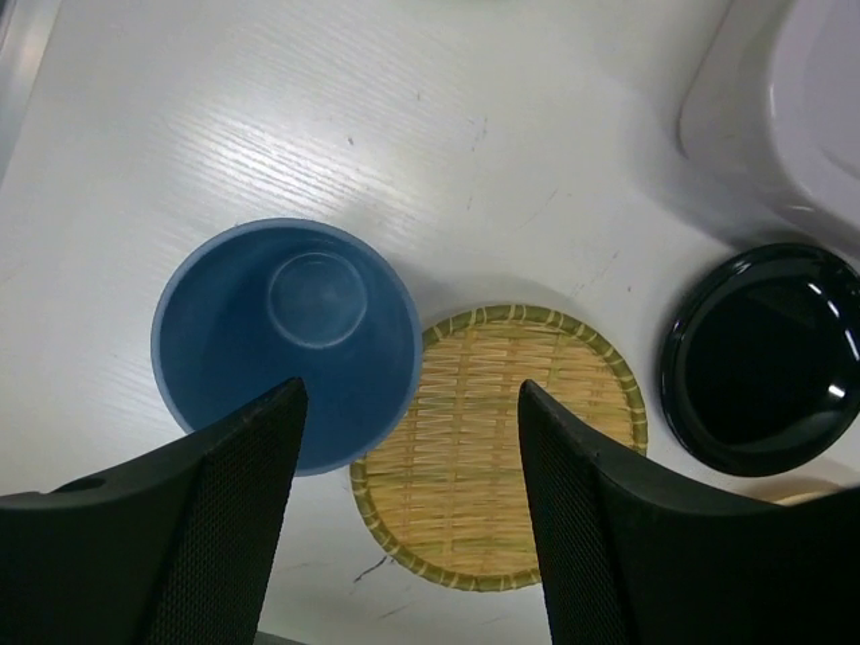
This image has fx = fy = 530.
Quick question: if the gripper goes left, does it move away from the woven plate at pixel column 440, row 491?
yes
To move the blue cup at pixel column 278, row 301 onto the spot where the black plate at pixel column 759, row 362 is, which way and how far in camera left/right, up/down and forward/back?
right by 0.293 meters, down by 0.036 meters, forward by 0.042 meters
Relative to where the blue cup is in the frame, is the woven plate at pixel column 440, row 491 up or down?
down
